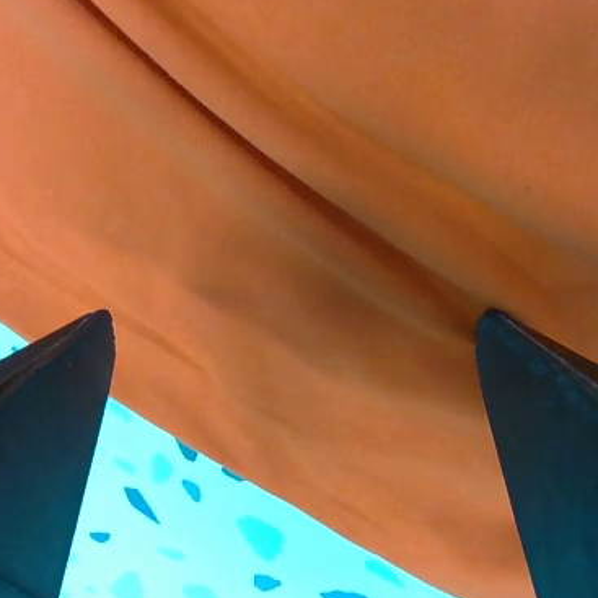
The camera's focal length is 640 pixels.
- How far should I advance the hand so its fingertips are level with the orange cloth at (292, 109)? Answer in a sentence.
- To be level with the orange cloth at (292, 109), the gripper must still advance 3.2 centimetres.
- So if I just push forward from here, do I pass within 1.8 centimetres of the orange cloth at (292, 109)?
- No
